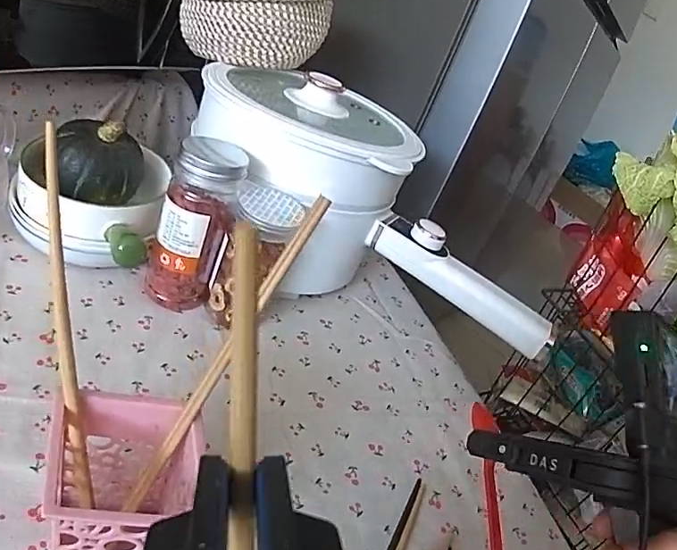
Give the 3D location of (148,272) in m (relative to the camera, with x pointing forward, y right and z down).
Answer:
(0.467, -0.167, -0.004)

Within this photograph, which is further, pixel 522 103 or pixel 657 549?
pixel 522 103

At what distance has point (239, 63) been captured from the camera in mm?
543

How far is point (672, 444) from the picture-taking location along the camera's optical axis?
0.752ft

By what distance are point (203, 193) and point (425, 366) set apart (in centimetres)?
29.2

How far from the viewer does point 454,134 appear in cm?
71.9

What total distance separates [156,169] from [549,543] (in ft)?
1.687

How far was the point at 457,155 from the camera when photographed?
72.4cm

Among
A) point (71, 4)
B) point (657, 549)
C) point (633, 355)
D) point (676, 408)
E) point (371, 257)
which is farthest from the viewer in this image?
point (371, 257)

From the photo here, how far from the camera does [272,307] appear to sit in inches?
21.14

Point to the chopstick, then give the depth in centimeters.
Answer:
[240,399], 12.9 centimeters

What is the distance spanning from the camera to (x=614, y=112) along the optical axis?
2517 millimetres

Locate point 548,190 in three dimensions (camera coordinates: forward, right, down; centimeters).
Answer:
(143.3, 58.6, -24.0)

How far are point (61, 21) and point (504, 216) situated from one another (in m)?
0.933

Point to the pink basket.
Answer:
[122,488]

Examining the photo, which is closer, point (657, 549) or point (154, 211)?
point (657, 549)

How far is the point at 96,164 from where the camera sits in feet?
1.454

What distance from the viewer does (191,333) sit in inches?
18.10

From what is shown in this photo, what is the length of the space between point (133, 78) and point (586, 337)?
0.662 meters
